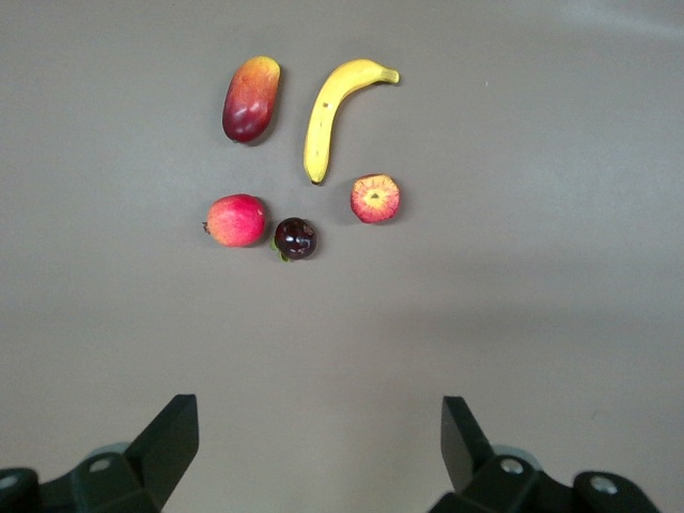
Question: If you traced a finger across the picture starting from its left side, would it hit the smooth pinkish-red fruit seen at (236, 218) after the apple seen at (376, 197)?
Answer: no

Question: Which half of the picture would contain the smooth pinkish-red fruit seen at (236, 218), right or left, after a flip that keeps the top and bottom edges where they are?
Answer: right

